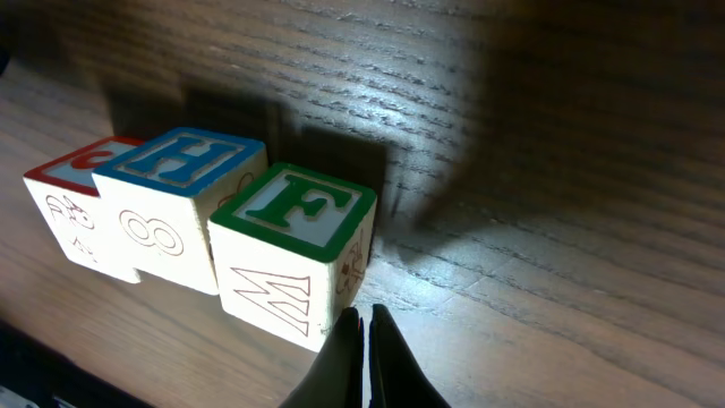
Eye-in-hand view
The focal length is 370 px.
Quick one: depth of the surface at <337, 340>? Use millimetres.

77 millimetres

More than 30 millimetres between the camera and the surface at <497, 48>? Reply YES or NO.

YES

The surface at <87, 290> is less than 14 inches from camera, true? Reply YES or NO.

YES

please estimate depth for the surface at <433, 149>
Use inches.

3.3 inches

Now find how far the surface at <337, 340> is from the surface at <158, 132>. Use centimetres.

8.3 centimetres

